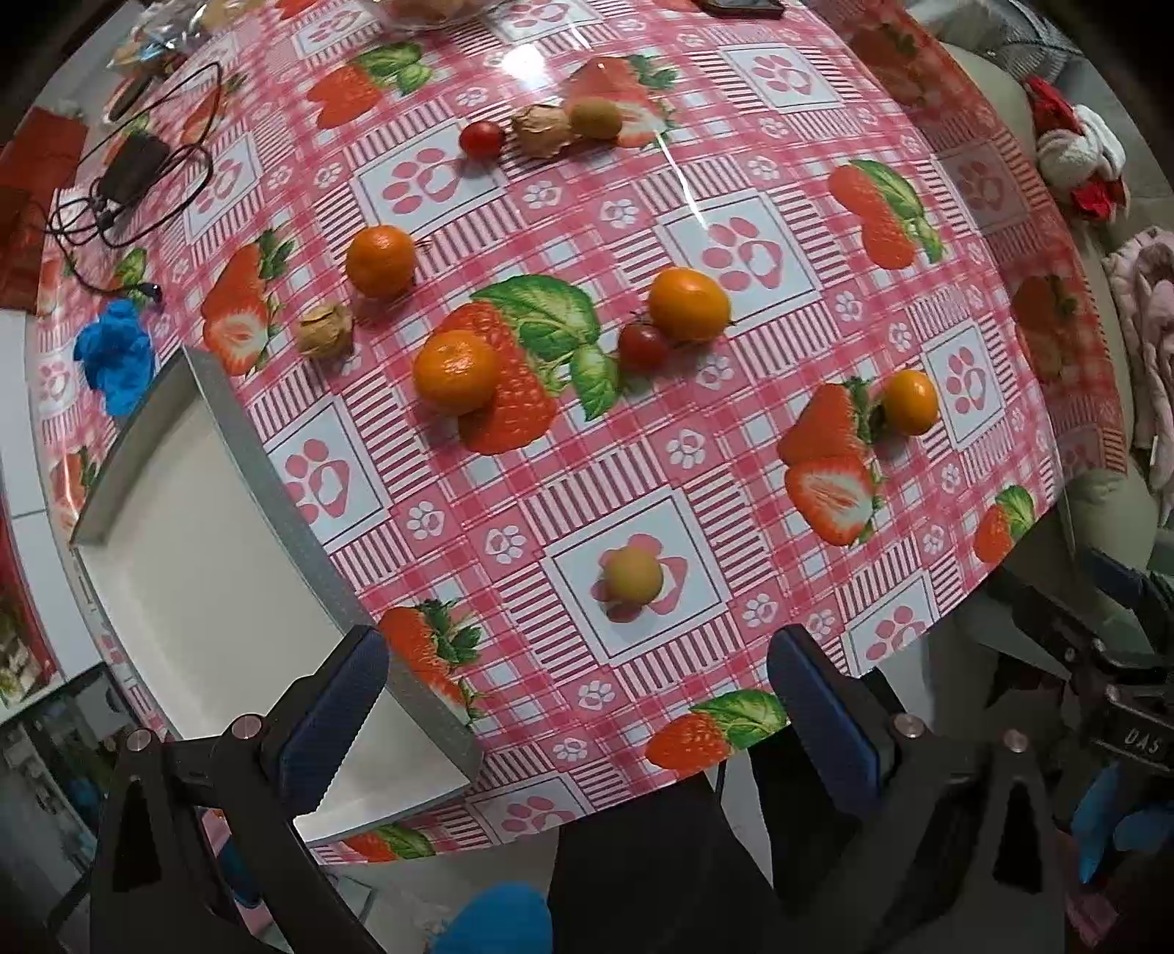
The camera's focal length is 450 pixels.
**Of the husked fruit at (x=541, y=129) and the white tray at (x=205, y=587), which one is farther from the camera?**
The white tray

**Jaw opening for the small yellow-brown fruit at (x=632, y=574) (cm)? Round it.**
3 centimeters

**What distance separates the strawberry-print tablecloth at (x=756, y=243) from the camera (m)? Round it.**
0.19 meters

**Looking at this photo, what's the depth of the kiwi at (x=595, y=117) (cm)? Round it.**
17 centimeters

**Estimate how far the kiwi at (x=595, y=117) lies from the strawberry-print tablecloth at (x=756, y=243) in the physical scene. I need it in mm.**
106 millimeters

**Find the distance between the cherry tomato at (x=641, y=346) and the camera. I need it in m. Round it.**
0.18 meters

